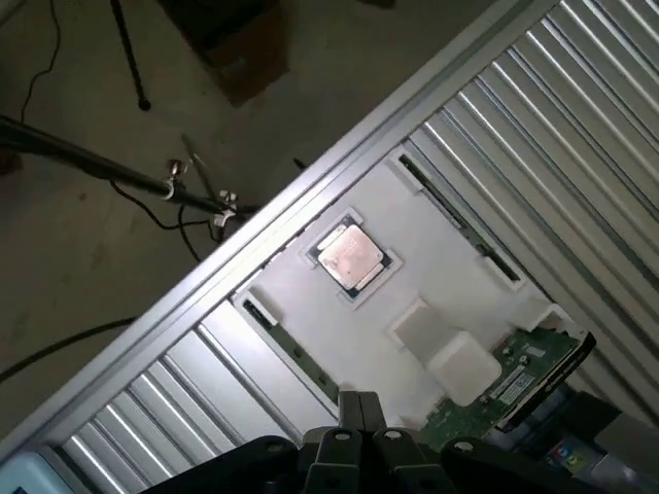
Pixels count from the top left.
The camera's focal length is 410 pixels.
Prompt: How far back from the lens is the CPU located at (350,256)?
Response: 326 millimetres.

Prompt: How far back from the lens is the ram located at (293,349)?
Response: 325 millimetres.

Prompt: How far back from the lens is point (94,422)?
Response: 346 millimetres.

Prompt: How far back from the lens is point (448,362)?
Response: 196 millimetres.

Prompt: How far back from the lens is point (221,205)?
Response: 795 millimetres.

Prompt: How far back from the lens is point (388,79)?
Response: 1207 millimetres.

